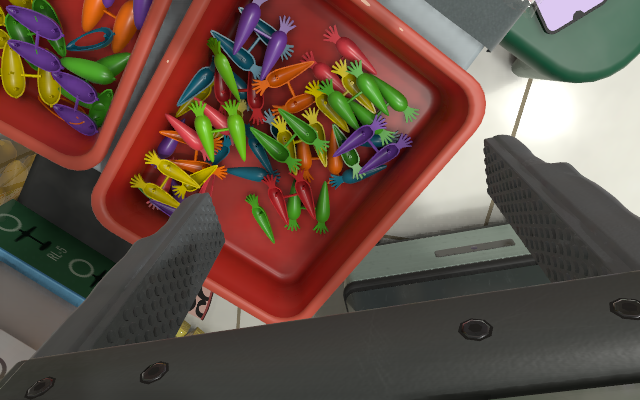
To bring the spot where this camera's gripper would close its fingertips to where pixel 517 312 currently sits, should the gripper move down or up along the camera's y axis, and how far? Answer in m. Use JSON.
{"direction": "down", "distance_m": 0.019}

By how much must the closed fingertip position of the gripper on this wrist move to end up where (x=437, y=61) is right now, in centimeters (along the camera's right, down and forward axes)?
(7.5, -9.9, 14.7)

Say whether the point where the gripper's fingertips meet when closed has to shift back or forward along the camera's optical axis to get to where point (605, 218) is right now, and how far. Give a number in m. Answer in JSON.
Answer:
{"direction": "back", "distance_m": 0.082}

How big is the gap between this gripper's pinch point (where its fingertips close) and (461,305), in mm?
117

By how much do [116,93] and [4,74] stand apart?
0.392ft

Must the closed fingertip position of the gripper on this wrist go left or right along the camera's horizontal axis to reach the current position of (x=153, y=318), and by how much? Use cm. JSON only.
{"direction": "left", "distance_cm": 5.8}

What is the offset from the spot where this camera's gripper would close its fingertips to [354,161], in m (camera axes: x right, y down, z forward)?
(0.021, -0.032, 0.227)

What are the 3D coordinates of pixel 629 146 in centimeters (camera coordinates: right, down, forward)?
(58.4, -10.1, 85.5)

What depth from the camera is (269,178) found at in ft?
1.378

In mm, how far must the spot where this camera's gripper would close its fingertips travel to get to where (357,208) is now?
246

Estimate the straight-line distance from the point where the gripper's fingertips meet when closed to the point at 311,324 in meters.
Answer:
0.113

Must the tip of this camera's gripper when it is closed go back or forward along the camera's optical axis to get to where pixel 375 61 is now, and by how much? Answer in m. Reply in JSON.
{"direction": "forward", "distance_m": 0.194}

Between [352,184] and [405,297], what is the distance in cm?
39.6

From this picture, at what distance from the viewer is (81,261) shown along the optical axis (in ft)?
1.634

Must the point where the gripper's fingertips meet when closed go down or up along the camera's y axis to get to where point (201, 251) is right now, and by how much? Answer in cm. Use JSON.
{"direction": "down", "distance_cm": 2.2}

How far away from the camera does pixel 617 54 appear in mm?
544

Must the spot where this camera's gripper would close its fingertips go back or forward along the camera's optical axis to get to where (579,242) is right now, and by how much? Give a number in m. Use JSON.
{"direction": "back", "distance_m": 0.085}

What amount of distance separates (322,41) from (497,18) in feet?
0.463

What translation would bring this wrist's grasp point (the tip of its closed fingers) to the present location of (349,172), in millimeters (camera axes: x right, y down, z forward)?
(16, -22, 229)

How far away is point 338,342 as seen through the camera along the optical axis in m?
0.070
